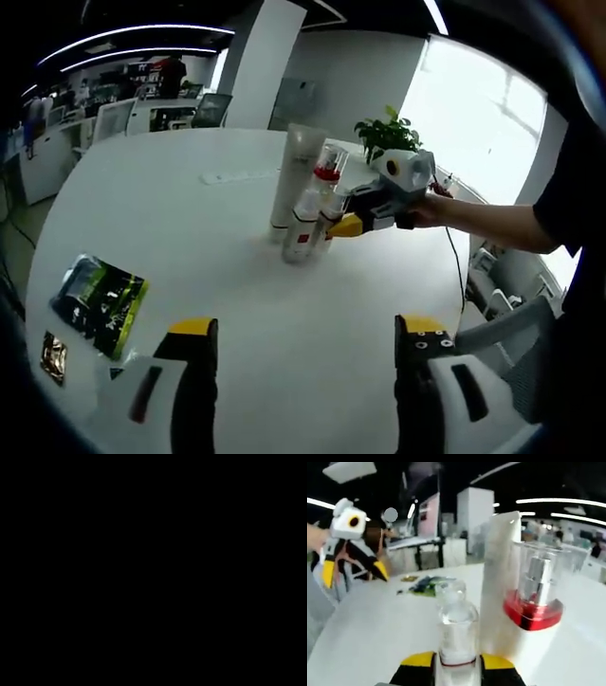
1. From this vantage point, how far off is the white table located at (373, 643)? Measure in m. No need to be exact.
It's about 0.2 metres away.
2. From this vantage point, how far off is point (458, 553)? Measure in m. No need to be exact.
It's about 2.2 metres away.
3. From this vantage point, how far off is the tall white tube located at (499, 584)? Measure in m. No need to be exact.
It's about 0.1 metres away.
